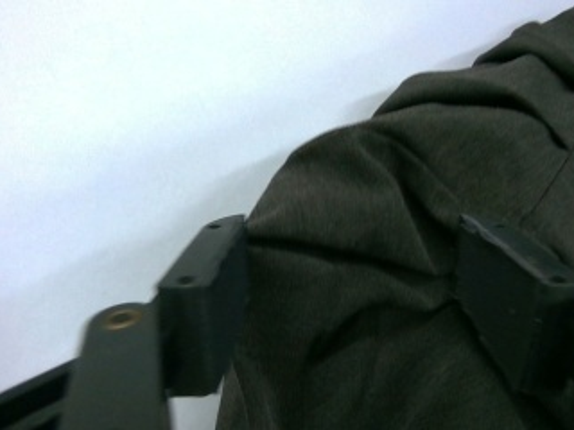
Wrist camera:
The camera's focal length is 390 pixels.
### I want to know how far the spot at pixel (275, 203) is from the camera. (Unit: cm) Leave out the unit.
12.9

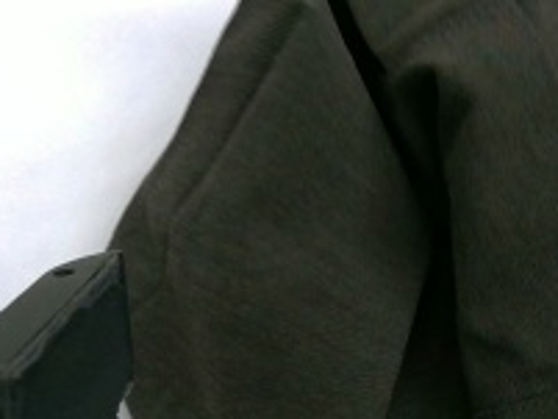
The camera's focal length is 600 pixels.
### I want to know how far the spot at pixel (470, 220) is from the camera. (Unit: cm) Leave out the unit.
17.0

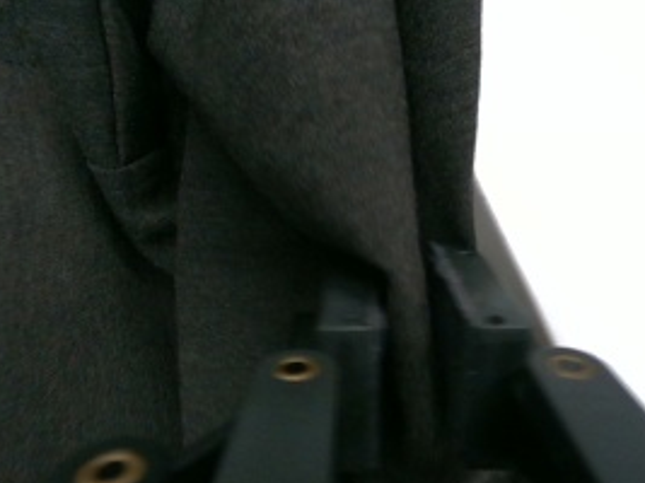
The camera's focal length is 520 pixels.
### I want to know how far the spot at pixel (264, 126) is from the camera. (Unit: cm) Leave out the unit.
9.1

